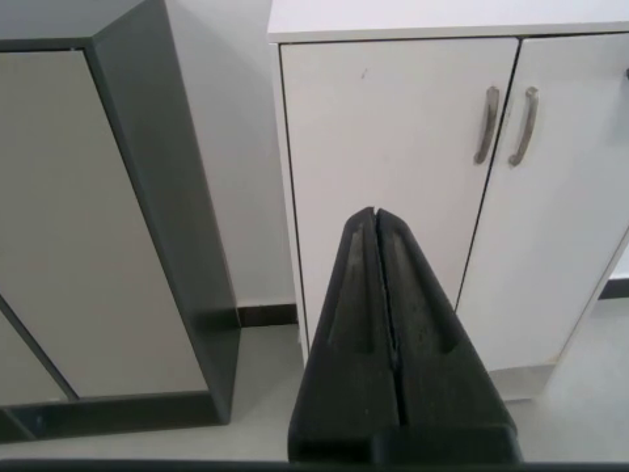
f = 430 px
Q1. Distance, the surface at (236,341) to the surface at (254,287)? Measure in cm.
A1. Looks like 12.2 cm.

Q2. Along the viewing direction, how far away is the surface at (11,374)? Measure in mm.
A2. About 669 mm from the camera.

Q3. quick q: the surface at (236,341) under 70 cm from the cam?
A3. Nope.

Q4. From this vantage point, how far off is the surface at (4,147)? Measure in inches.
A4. Maybe 17.4 in.

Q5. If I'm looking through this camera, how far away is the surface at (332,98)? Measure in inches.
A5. Roughly 16.2 in.

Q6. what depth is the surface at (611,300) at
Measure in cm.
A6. I'd say 96.7 cm.

